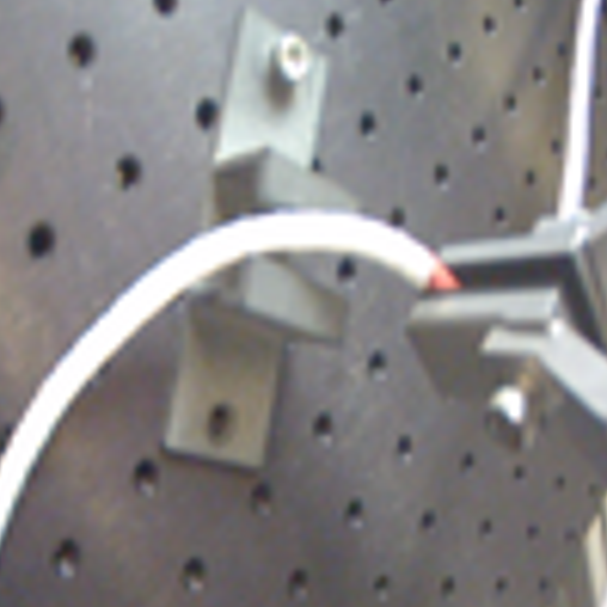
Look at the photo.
How far off is the spot at pixel 377,469 from whoever took this picture?
approx. 20.0 cm
how far away is the spot at pixel 39,505 from the camera in this shot
approx. 13.6 cm
Camera-to-spot at pixel 475,542 range?
approx. 23.2 cm
Work out how far the spot at pixel 475,542 is from the spot at pixel 419,603.
approx. 3.2 cm
Looking at this photo, what's the depth of the spot at pixel 260,542?
approx. 17.3 cm
How far into the scene is the spot at pixel 419,603, counting from the camera?
approx. 21.4 cm
